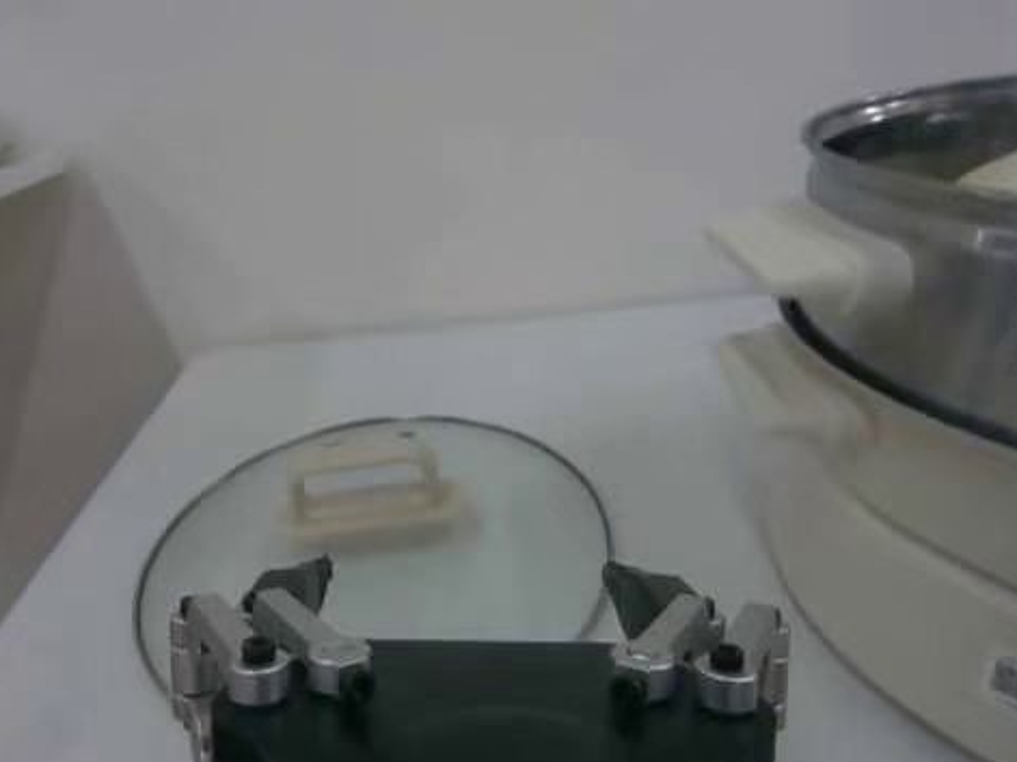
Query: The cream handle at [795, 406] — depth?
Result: 27.5 centimeters
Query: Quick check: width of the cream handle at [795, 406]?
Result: 3.6 centimeters
